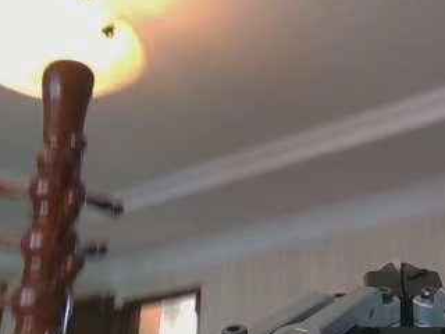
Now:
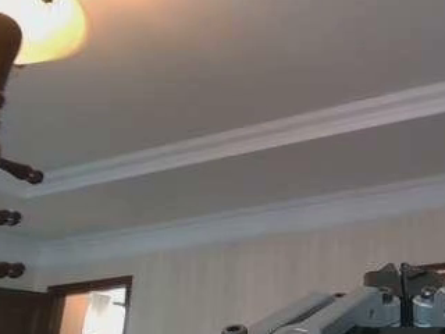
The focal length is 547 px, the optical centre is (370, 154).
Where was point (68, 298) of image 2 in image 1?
[143, 310]
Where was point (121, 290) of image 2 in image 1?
[191, 300]
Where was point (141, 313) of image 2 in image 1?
[211, 322]
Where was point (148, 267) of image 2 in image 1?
[214, 277]
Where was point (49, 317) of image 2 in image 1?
[127, 330]
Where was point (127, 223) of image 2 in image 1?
[191, 235]
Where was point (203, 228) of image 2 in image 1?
[264, 235]
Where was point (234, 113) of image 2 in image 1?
[286, 122]
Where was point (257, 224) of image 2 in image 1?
[316, 228]
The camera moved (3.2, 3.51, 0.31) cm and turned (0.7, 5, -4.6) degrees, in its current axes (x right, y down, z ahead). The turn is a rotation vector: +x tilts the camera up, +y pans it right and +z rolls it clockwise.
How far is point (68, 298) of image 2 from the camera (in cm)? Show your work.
Same point in image 1: (143, 310)
Lens distortion: small
Corrected for the turn = (143, 310) rotated by (-0.7, -5, 4.6) degrees = (71, 303)
Disparity in y = 303 - 298 = 5 px, too small to triangulate
Estimated depth ≈ 480.0 cm
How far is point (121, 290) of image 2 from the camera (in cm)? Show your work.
Same point in image 1: (191, 300)
Lens distortion: small
Corrected for the turn = (191, 300) rotated by (-0.7, -5, 4.6) degrees = (124, 295)
Disparity in y = 295 - 290 = 5 px, too small to triangulate
Estimated depth ≈ 457.5 cm
